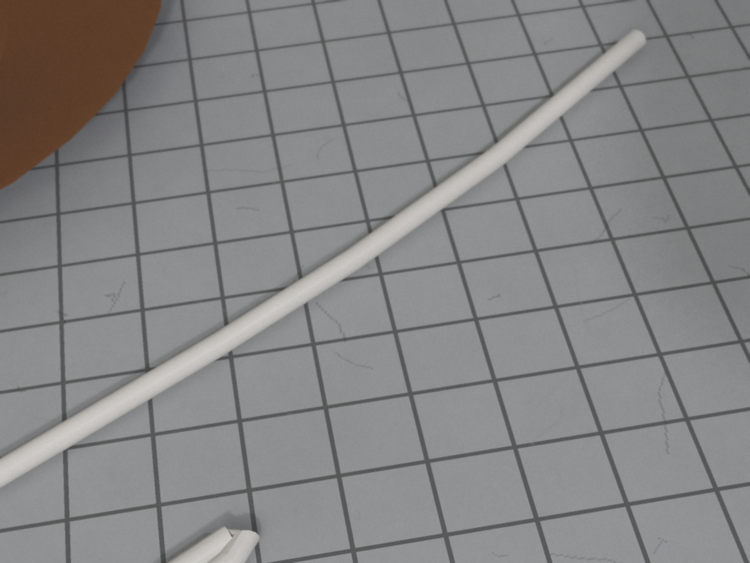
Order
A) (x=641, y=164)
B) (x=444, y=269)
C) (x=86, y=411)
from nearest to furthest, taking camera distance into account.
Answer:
(x=86, y=411), (x=444, y=269), (x=641, y=164)

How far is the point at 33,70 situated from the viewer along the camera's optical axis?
383 millimetres

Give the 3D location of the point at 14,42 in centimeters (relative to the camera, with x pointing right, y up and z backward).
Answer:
(-9.9, 6.5, -39.8)

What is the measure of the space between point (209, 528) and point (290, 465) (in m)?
0.02

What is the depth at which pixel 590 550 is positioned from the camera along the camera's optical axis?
0.28 m

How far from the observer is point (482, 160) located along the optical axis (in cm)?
35.6

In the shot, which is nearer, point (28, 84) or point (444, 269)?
point (444, 269)

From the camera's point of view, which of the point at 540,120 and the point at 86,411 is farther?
the point at 540,120

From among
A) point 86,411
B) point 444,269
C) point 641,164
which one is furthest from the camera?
point 641,164

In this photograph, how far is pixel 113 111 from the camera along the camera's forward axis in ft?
1.26

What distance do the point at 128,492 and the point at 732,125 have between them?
0.586 feet

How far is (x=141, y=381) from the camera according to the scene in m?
0.31

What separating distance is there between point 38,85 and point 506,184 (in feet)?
0.40

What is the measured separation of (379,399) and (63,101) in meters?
0.12

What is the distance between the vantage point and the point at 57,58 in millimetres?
382

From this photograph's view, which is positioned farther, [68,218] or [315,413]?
[68,218]

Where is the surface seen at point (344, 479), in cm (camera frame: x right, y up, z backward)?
(-0.6, -4.0, -29.7)

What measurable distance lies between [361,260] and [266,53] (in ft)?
0.29

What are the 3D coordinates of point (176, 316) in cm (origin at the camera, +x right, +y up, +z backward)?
(-4.5, -0.8, -33.1)

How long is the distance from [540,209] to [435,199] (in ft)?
0.08

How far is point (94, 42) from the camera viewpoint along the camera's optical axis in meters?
0.38

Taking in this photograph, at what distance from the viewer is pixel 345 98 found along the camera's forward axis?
1.258 feet

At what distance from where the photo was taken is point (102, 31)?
38.4 centimetres
